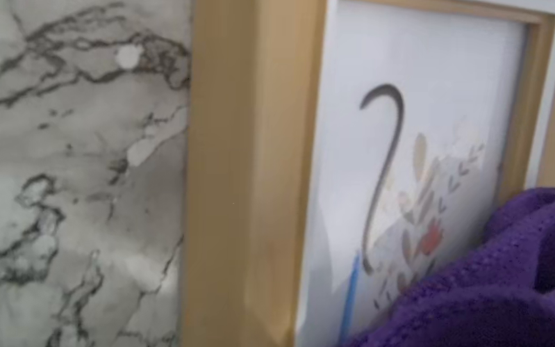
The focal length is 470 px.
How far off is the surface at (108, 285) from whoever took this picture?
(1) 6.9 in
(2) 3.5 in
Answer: 2
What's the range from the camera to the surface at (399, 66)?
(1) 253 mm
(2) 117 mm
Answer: 2
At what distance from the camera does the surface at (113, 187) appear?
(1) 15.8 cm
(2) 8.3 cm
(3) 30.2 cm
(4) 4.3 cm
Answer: 2
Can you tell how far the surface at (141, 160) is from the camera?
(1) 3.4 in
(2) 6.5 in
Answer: 1
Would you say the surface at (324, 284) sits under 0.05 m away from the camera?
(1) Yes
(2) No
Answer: 2
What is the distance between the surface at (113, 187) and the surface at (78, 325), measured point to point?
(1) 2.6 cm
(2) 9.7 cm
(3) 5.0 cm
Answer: 1
